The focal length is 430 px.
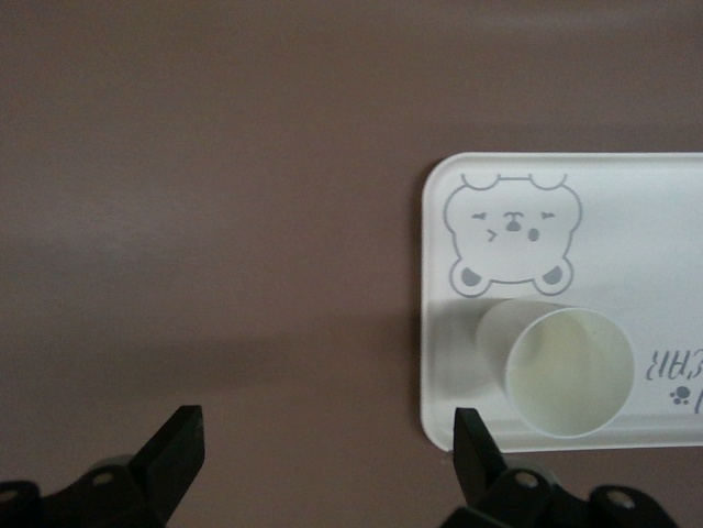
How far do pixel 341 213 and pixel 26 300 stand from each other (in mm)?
235

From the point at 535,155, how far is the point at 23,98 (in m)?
0.36

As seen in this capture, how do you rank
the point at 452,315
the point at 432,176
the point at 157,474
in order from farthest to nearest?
the point at 452,315 → the point at 432,176 → the point at 157,474

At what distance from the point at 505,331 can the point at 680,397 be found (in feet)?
0.63

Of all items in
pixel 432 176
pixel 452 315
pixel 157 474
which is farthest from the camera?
pixel 452 315

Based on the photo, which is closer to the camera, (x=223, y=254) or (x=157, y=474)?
(x=157, y=474)

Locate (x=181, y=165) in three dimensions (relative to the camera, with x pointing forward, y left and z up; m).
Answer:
(0.301, 0.123, 0.073)

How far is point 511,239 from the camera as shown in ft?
1.03

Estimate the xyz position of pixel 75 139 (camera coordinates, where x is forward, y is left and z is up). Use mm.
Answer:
(296, 196, 91)

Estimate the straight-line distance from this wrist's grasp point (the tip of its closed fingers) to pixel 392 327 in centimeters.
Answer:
16.0

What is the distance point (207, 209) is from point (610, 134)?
300 millimetres

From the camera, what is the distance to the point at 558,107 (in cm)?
30.8

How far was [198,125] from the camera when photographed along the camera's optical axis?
11.76 inches

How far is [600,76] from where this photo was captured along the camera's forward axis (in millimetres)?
308

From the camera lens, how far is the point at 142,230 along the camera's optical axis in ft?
1.00

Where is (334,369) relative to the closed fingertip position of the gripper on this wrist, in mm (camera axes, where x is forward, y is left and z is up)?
(155, 5, -13)

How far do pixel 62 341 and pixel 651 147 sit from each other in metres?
0.46

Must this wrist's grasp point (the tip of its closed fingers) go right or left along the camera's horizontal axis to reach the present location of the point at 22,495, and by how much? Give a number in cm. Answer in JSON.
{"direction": "left", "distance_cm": 6.6}

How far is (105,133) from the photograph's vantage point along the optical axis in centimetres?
29.6

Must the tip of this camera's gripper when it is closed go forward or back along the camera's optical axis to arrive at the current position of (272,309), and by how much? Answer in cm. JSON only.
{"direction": "forward", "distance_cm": 14.9}

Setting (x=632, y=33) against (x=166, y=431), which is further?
(x=632, y=33)

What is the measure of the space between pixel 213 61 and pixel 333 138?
0.323 ft

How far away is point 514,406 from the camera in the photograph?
0.24m

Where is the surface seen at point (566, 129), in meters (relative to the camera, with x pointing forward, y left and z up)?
(0.310, -0.155, 0.102)

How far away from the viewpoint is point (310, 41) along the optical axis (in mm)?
297

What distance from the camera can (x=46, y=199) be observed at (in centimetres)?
29.9
